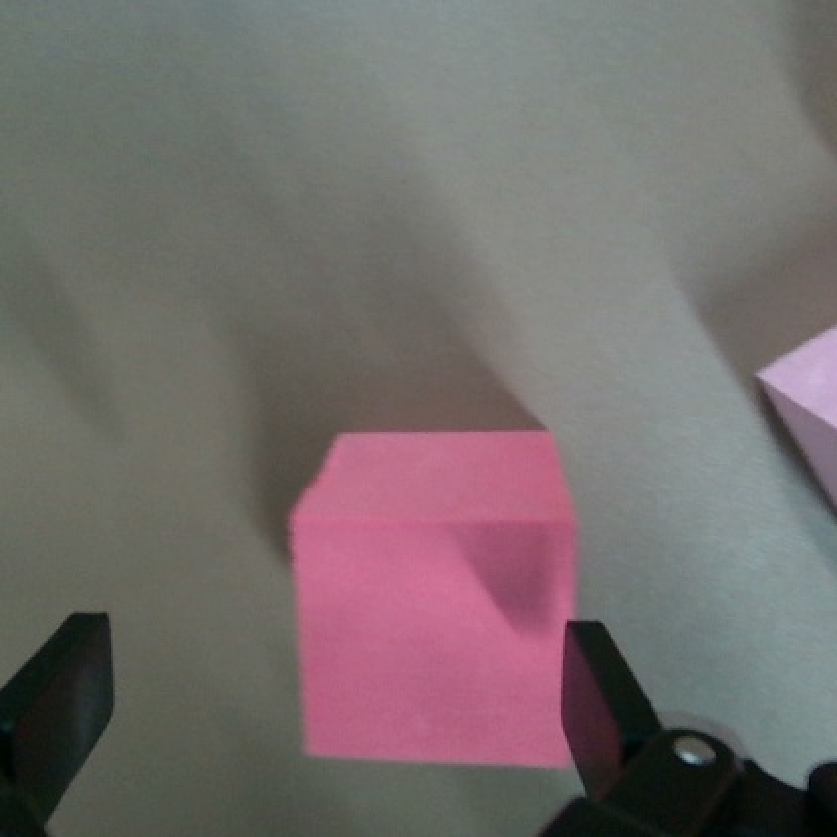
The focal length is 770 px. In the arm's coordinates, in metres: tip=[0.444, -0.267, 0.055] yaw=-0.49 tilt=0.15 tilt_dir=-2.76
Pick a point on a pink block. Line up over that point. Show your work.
Pink block: pixel (431, 538)
Going straight down, the gripper lands at: (342, 647)
Offset right in the image ≈ 0.020 m
Offset up in the image ≈ 0.026 m
Image right, in the arm's axes = (cos(yaw), sin(yaw)) = (cos(-0.49), sin(-0.49)) = (0.882, -0.471)
Image up, in the arm's axes = (-sin(yaw), cos(yaw)) = (0.471, 0.882)
Move = offset right * image right + offset up * image up = 0.020 * (0.882, -0.471) + 0.026 * (0.471, 0.882) = (0.030, 0.014) m
Target = tip + move = (0.444, -0.267) + (0.030, 0.014) = (0.474, -0.253) m
Length of the move = sqrt(0.030^2 + 0.014^2) = 0.033 m
Lined up before the move (within 0.02 m)? 0.033 >= 0.02, so no
